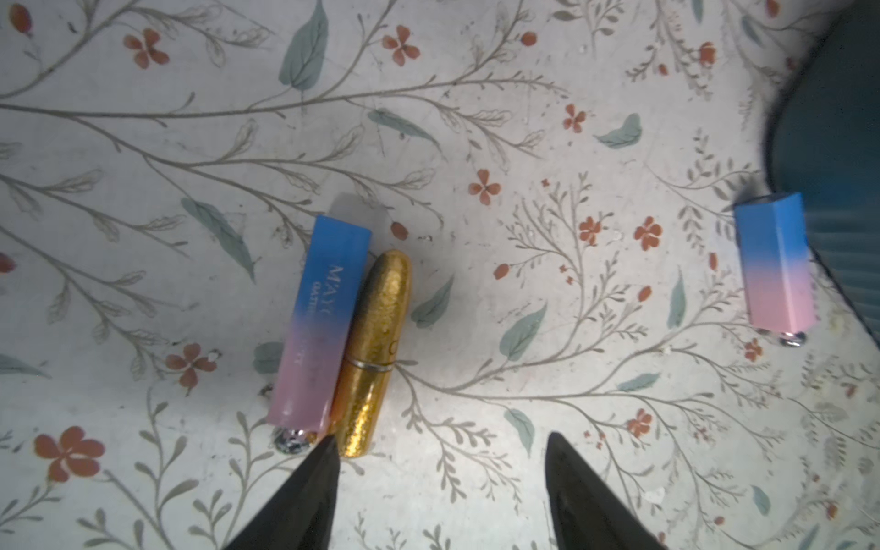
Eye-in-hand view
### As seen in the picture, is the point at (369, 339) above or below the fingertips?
The point at (369, 339) appears above the fingertips in the picture.

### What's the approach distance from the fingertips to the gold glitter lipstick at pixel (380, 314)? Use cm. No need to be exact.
The gold glitter lipstick at pixel (380, 314) is 3 cm ahead.

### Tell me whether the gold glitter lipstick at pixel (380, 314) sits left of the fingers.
yep

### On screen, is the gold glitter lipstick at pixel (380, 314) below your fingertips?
Nope.

